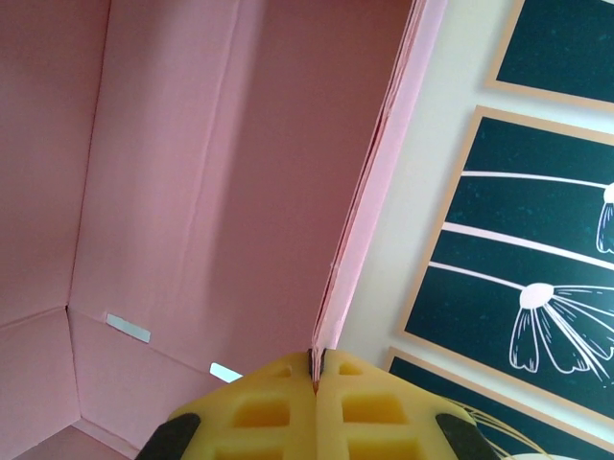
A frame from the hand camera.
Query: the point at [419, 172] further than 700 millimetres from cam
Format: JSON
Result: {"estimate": false}
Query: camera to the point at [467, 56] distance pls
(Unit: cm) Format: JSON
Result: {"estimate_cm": 45.9}
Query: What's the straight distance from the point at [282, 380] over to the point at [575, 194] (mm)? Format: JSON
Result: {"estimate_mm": 493}
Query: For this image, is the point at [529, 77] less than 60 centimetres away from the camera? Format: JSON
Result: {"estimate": true}
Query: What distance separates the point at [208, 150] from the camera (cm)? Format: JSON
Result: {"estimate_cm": 18.4}
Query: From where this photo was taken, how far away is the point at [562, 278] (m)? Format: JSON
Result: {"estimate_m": 0.460}
